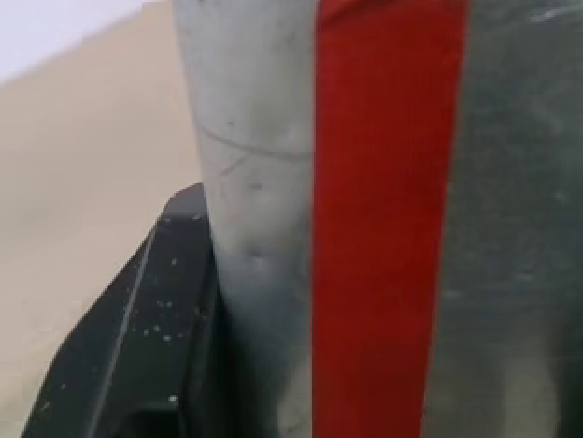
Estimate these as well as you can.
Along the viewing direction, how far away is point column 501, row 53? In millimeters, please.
52

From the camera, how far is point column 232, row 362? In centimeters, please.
7.3

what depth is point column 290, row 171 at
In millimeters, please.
57

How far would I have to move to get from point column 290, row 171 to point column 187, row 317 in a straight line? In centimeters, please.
1.8

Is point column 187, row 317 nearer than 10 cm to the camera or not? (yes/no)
yes

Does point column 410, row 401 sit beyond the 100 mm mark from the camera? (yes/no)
no

